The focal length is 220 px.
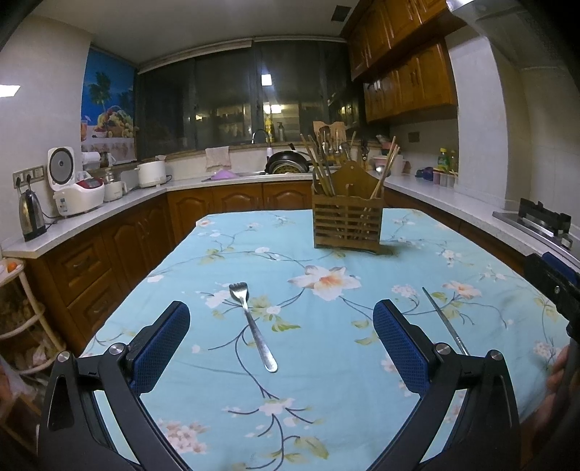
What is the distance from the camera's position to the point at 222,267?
1.352 ft

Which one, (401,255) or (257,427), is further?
(401,255)

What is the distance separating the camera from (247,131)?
6.416ft

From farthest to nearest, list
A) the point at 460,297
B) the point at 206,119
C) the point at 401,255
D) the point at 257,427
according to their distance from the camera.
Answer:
the point at 206,119
the point at 401,255
the point at 460,297
the point at 257,427

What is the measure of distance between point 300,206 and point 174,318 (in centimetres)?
144.3

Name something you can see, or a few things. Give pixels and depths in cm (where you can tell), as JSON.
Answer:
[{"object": "metal fork", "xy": [251, 324], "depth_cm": 26.6}, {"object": "thin metal chopstick", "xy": [444, 320], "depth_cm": 22.5}, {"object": "pan", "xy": [288, 163], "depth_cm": 149.3}, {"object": "floral blue tablecloth", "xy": [326, 362], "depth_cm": 20.3}, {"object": "kettle", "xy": [31, 214]}, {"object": "slatted wooden utensil holder", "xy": [346, 217], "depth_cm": 43.1}]

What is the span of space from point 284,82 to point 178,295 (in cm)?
218.8

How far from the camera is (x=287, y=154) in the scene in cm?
151.9

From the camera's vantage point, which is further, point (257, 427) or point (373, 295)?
point (373, 295)

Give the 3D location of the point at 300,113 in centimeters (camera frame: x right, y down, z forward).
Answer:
(19.8, -118.9, 189.4)

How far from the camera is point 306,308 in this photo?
0.293 meters

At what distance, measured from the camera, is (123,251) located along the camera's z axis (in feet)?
3.209

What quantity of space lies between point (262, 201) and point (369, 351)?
4.421 ft

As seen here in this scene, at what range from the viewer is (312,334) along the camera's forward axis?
24.6cm

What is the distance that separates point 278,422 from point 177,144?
2.390 m

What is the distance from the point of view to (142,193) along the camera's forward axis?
130.9cm

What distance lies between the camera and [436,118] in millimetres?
1093

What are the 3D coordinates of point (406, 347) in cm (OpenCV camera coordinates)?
(4.9, 4.2, 6.9)
